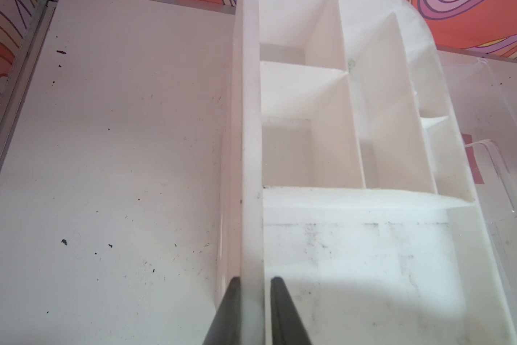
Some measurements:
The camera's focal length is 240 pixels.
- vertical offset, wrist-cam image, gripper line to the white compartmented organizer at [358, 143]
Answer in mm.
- up by 29 millimetres
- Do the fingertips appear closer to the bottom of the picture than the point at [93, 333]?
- no
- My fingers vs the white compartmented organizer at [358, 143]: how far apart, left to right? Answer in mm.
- right by 59 millimetres
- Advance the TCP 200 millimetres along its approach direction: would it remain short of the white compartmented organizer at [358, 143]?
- no
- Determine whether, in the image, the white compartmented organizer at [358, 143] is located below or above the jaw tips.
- above
